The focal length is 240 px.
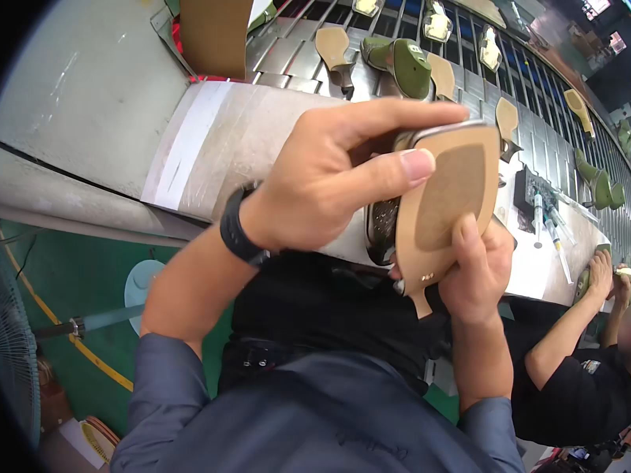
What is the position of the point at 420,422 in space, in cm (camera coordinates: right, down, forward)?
(11.8, 22.5, 20.7)

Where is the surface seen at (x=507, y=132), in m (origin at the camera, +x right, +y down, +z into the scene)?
(0.441, -0.252, 0.399)

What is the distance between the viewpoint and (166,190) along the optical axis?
13.36 inches

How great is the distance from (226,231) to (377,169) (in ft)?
0.385

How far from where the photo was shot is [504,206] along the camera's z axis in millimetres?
346

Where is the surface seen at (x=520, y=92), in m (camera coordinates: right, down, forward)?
(0.602, -0.450, 0.437)

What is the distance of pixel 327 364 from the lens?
13.33 inches

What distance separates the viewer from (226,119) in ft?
1.155

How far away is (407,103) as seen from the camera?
10.9cm

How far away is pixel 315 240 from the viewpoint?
144 mm

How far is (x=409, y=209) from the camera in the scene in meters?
0.146

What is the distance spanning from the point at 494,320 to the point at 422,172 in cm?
17.9

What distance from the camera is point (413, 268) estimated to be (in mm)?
182

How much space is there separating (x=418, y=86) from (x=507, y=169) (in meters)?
0.262

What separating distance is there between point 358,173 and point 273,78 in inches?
17.16

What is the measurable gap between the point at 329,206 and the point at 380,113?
0.057 metres

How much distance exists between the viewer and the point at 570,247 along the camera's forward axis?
1.139 ft

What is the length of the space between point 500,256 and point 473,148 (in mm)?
93
